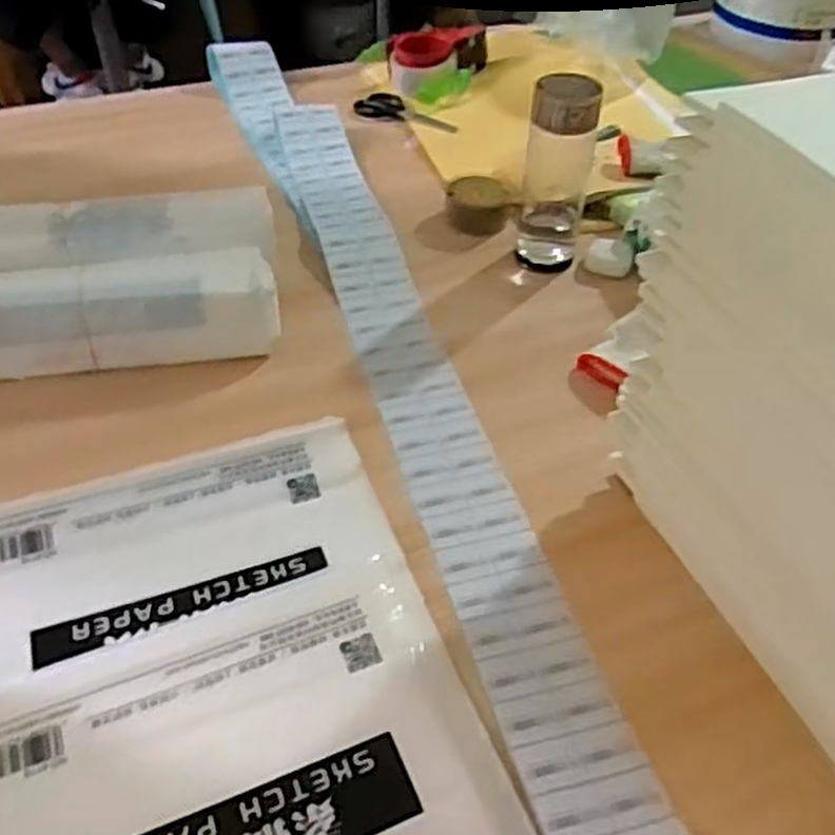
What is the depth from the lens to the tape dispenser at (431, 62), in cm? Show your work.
Edge pixels: (388, 70), (485, 48)
Actual span parallel to the image plane ~ 14.1 cm
Span in the image = sqrt((485 - 388)**2 + (70 - 48)**2) = 99 px
Focal length ~ 830 px
Depth = focal length * actual span / span in the image = 830 * 14.1 / 99 = 118.2 cm
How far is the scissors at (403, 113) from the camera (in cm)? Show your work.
Edge pixels: (353, 108), (455, 125)
Actual span parallel to the image plane ~ 14.1 cm
Span in the image = sqrt((455 - 353)**2 + (125 - 108)**2) = 103 px
Depth = focal length * actual span / span in the image = 830 * 14.1 / 103 = 113.6 cm
